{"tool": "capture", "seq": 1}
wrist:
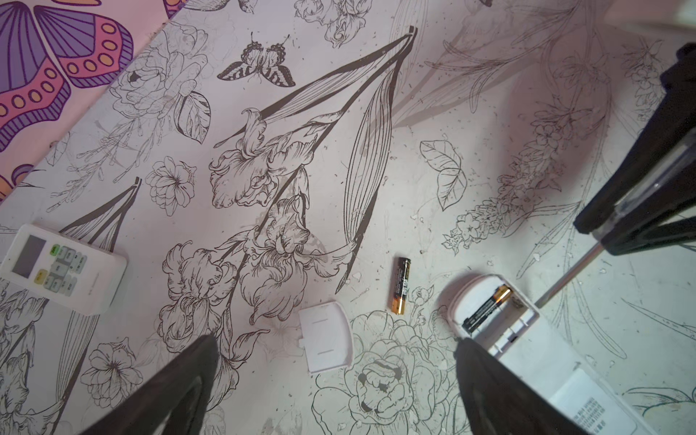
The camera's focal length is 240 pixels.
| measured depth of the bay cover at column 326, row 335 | 21 cm |
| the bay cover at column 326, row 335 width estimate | 4 cm |
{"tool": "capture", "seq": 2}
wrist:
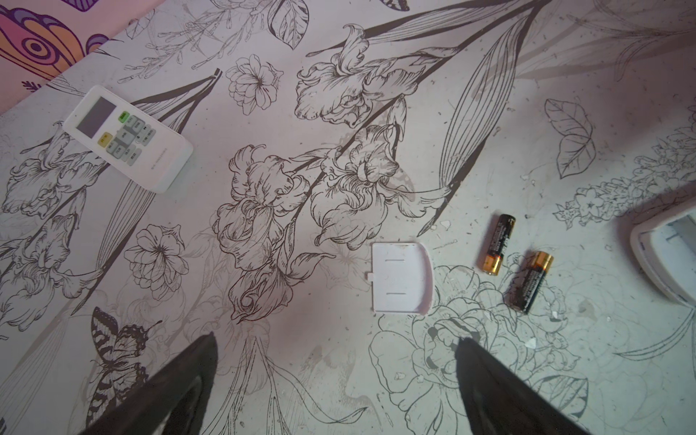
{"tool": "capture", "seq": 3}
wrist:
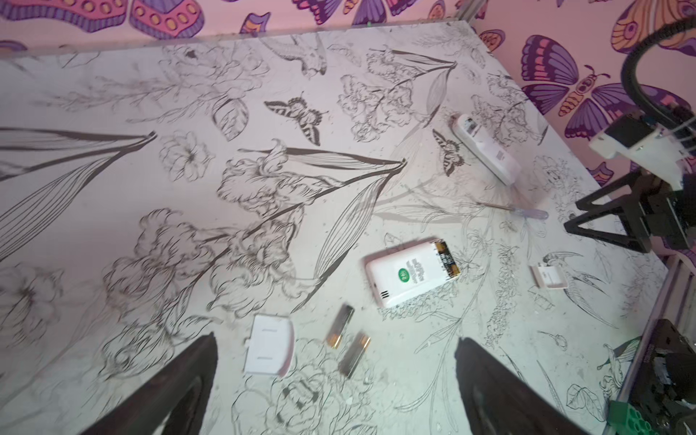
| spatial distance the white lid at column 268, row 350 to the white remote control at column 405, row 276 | 17 cm |
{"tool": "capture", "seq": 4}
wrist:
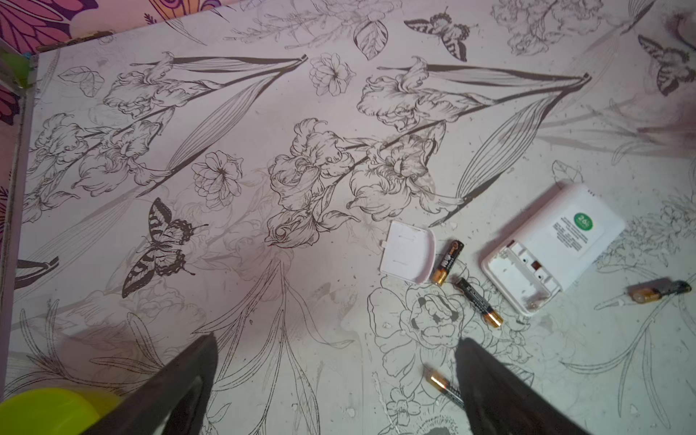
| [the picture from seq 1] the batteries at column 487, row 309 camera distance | 19 cm |
